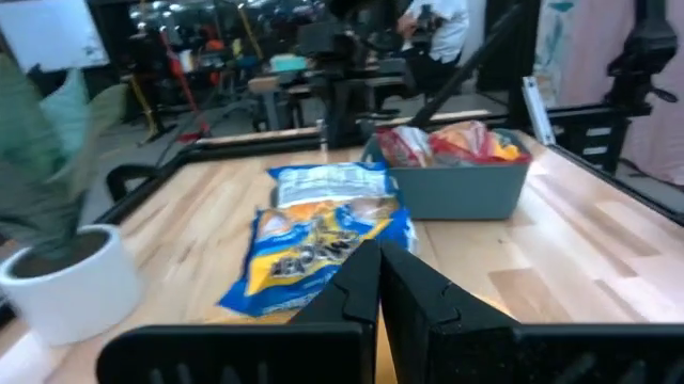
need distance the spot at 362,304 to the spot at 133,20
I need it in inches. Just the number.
205
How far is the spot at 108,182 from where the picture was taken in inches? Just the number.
25
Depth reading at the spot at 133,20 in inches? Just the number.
161
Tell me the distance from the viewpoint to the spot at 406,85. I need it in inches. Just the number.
17
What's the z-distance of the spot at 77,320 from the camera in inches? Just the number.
12
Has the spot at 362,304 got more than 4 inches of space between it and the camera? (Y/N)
N
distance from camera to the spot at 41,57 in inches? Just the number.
172
